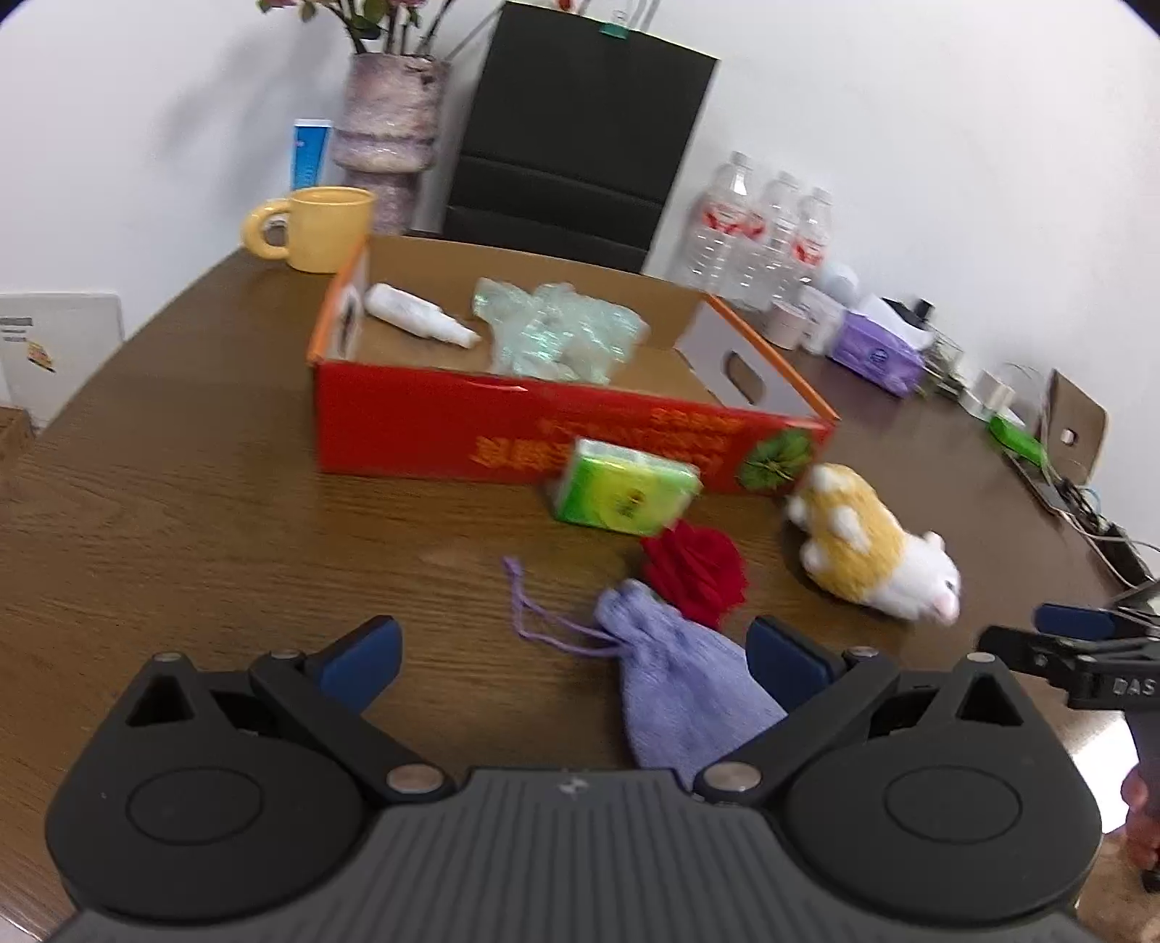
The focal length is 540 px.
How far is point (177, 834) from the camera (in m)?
0.039
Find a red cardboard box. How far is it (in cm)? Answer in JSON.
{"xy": [710, 374], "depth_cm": 48.6}
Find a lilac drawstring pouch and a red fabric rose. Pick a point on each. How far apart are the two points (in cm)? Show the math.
Lilac drawstring pouch: at (694, 702), depth ≈ 20.7 cm
Red fabric rose: at (694, 568), depth ≈ 25.0 cm
Difference across the image ≈ 5.1 cm
Depth difference = 25.0 − 20.7 = 4.3 cm
Distance = √(difference across the image² + depth difference²) = √(5.1² + 4.3²) = 6.7 cm
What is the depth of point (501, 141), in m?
0.518
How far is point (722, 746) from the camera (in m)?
0.194
